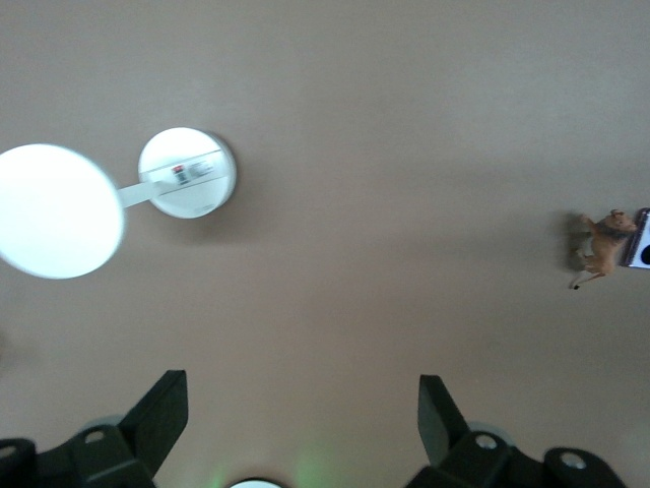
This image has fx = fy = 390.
Relative to the camera, is pixel column 527, row 239 nearer than pixel column 582, row 432? yes
is the camera less than 900 mm away from pixel column 618, row 401 yes
Next, the distance between pixel column 306, row 438 and pixel column 527, row 239. 479 mm
Which of these is closer to the viewer: pixel column 589, row 129 or pixel column 306, row 438? pixel column 589, row 129
What's the depth of pixel column 108, row 293 in this frame? 599 mm
Depth to pixel column 239, row 390, please. 642 mm
